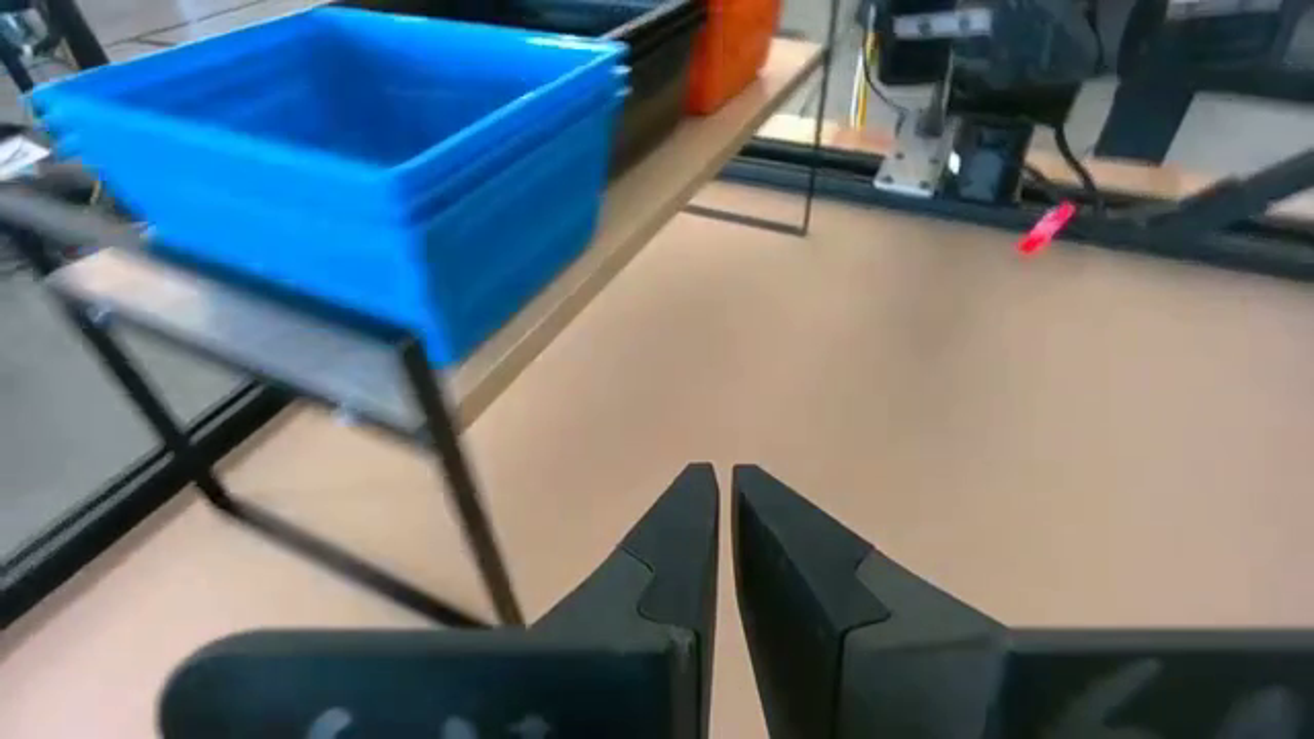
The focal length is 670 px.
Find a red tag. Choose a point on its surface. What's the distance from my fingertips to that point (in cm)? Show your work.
Where the fingertips would meet: at (724, 492), depth ≈ 11.0 cm
Red tag: at (1060, 214), depth ≈ 50.5 cm
Forward = object depth - fingertip depth = 50.5 - 11.0 = 39.5 cm
Right of the fingertips ≈ 29.4 cm
Down from the fingertips ≈ -14.3 cm
Distance = √(forward² + right² + down²) = √(39.5² + 29.4² + (-14.3)²) = 51.3 cm
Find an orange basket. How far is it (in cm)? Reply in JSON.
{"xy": [731, 44], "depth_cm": 34.7}
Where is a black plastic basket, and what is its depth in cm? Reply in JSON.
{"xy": [660, 89], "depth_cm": 30.6}
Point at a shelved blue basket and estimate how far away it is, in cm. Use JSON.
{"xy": [325, 134], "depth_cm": 28.2}
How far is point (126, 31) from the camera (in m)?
3.236
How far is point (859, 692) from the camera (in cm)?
5.3
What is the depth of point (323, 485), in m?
0.367
